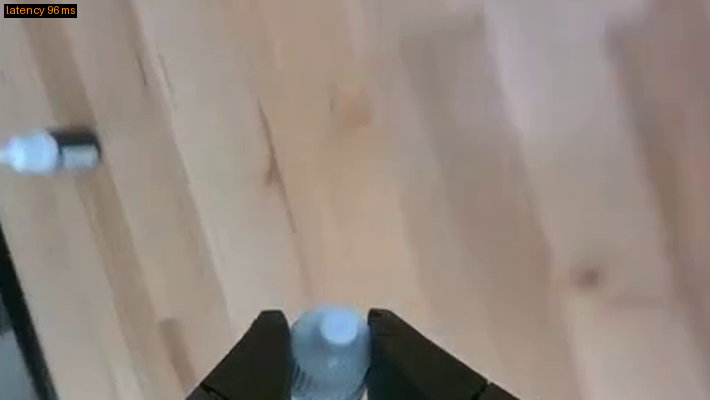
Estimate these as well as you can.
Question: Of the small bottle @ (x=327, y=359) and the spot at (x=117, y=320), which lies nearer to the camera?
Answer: the small bottle @ (x=327, y=359)

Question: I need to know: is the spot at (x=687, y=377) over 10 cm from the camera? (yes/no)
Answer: yes

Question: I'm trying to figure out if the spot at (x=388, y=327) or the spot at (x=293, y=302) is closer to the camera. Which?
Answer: the spot at (x=388, y=327)

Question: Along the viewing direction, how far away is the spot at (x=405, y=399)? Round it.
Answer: 8 cm

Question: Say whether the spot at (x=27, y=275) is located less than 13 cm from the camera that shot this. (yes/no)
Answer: no

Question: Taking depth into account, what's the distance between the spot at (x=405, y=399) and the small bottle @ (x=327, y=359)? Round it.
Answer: 2 cm

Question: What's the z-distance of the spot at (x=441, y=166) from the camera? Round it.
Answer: 20 cm

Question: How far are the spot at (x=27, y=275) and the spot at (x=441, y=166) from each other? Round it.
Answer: 24 cm

